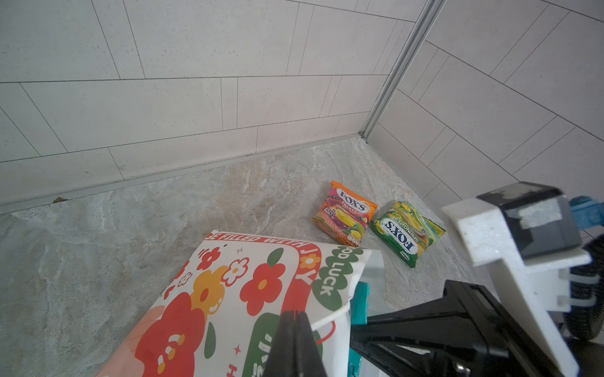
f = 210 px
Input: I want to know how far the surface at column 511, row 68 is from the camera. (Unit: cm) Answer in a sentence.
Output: The surface at column 511, row 68 sits 48.4 cm from the camera.
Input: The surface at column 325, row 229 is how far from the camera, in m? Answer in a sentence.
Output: The range from the camera to the surface at column 325, row 229 is 0.509 m.
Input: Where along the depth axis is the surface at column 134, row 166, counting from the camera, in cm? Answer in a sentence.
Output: In this image, the depth of the surface at column 134, row 166 is roughly 48.1 cm.
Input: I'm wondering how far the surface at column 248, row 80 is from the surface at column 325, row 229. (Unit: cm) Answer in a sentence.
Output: The actual distance between the surface at column 325, row 229 and the surface at column 248, row 80 is close to 36.8 cm.
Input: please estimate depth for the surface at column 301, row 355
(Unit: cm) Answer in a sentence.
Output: Along the camera's viewing axis, the surface at column 301, row 355 is 6.3 cm out.
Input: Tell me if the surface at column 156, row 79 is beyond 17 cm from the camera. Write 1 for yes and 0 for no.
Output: 1
